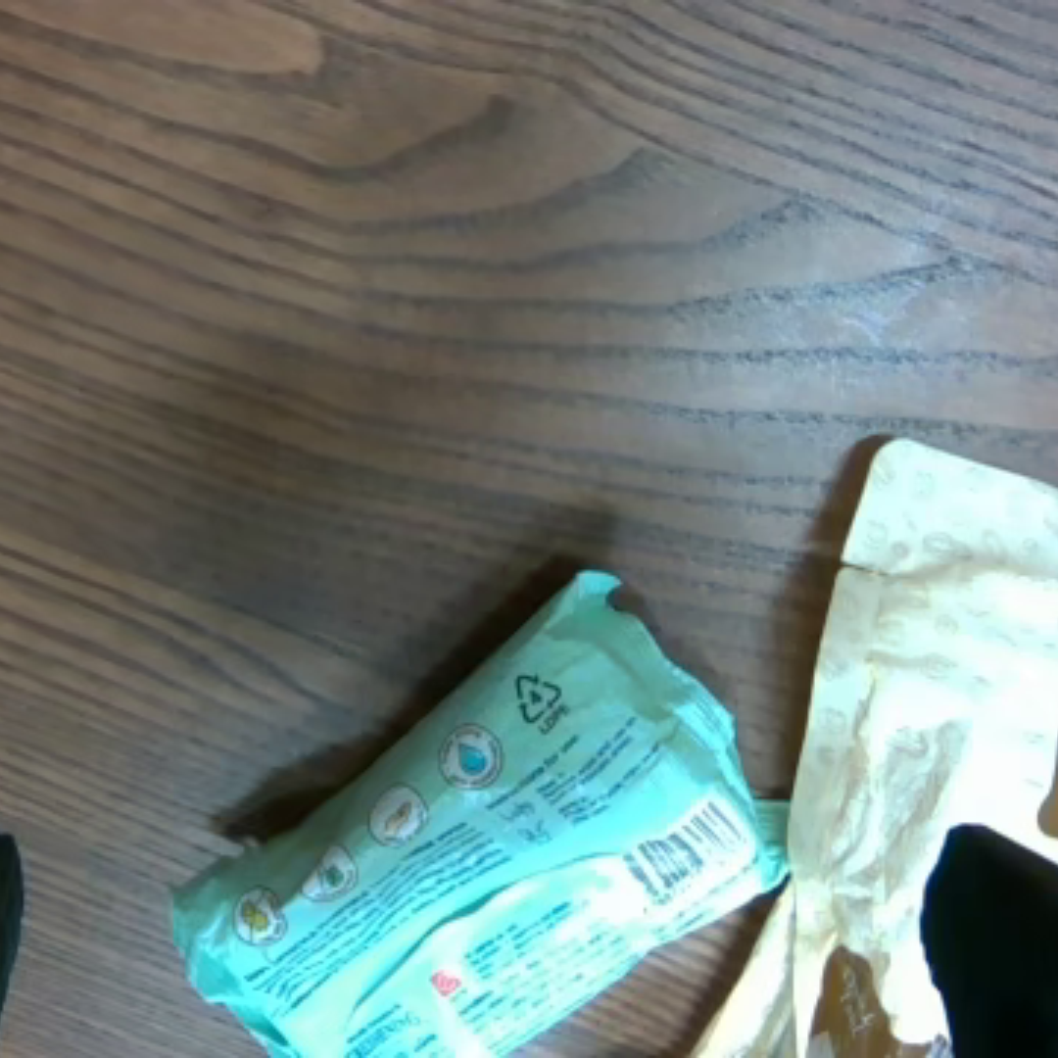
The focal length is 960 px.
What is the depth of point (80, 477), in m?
0.215
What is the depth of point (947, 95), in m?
0.182
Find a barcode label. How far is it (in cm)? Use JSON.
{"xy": [700, 853], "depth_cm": 19.7}
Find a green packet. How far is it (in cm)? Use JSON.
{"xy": [551, 833], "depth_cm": 19.3}
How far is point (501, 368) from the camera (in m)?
0.201
